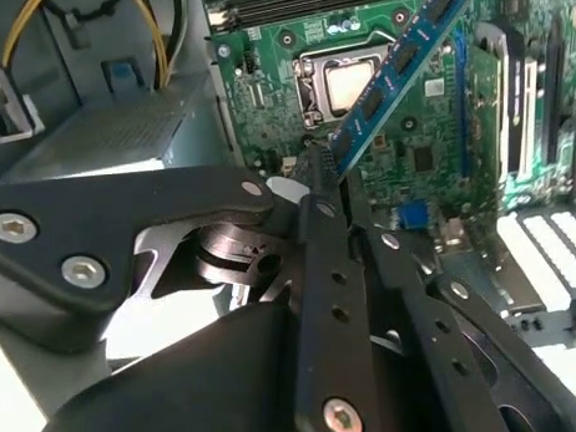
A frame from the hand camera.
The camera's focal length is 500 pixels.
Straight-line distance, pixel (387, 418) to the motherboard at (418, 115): twelve inches.
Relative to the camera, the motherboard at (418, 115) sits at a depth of fourteen inches.
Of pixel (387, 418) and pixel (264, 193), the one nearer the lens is pixel (387, 418).
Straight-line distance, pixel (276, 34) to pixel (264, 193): nine inches.
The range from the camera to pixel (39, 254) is three inches.
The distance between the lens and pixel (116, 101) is thirteen inches.
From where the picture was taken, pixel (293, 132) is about fourteen inches away.
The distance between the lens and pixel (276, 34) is thirteen inches.
